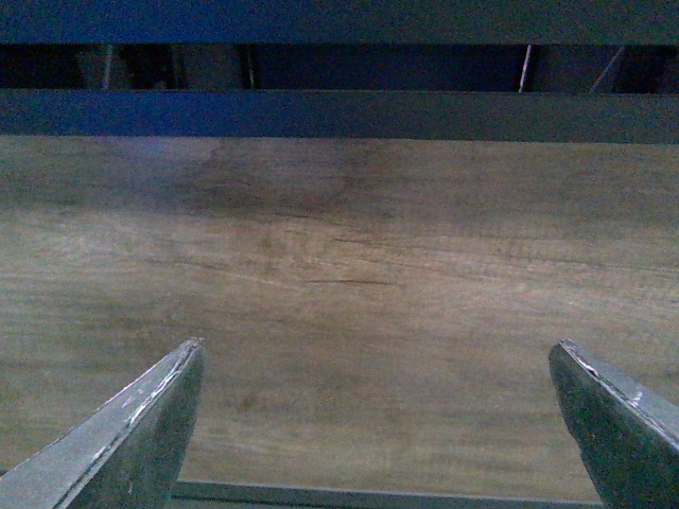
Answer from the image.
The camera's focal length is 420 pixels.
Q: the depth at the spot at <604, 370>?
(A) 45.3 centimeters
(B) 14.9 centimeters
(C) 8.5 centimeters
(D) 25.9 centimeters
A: C
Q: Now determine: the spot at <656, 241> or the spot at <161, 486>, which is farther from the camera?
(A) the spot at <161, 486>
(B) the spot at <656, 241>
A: B
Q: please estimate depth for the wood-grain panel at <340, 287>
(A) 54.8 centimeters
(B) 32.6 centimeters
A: B
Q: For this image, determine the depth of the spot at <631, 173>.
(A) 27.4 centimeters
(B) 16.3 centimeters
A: A
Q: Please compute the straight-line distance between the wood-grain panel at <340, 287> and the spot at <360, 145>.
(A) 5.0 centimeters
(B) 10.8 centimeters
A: B
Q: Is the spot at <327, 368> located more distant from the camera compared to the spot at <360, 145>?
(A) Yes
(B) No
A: A
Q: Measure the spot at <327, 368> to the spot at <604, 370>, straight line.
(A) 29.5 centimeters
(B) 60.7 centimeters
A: A
